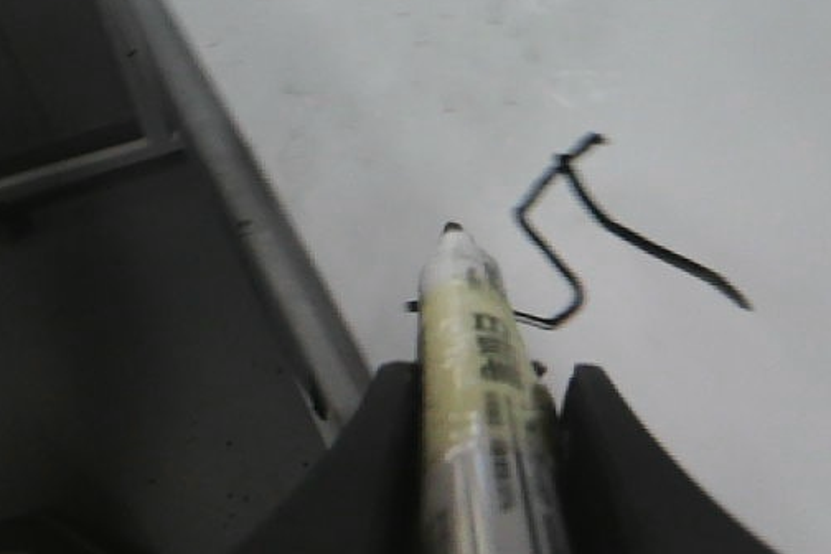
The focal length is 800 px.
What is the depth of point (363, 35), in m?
0.288
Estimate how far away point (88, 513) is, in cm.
90.7
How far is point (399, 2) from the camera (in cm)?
29.6
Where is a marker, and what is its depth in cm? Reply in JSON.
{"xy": [495, 546], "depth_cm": 7.5}
